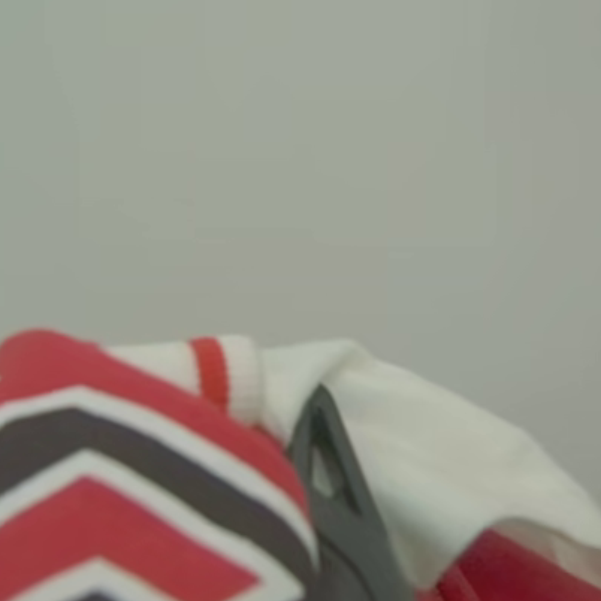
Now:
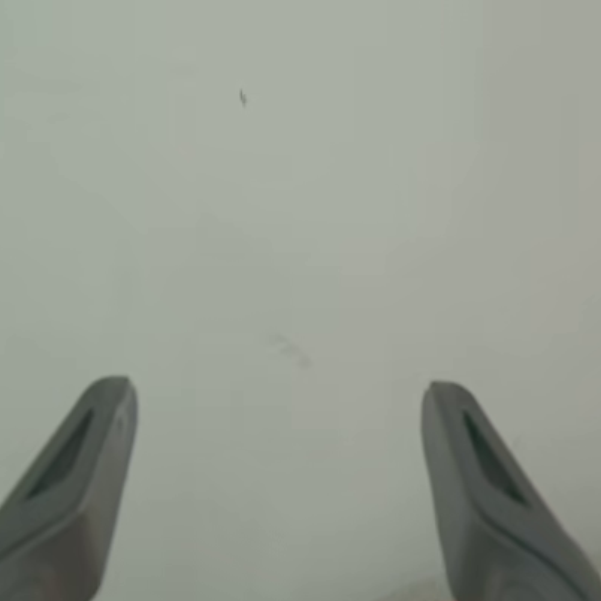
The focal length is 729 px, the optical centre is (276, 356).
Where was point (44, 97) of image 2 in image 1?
out of view
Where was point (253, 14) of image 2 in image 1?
out of view
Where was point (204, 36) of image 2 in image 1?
out of view
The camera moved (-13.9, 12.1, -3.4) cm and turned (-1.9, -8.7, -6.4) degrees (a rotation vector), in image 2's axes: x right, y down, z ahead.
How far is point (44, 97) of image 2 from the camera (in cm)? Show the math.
In image 1: out of view, so can't triangulate
Estimated depth: about 43.9 cm
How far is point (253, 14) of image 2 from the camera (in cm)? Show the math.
In image 1: out of view, so can't triangulate
Estimated depth: about 43.1 cm
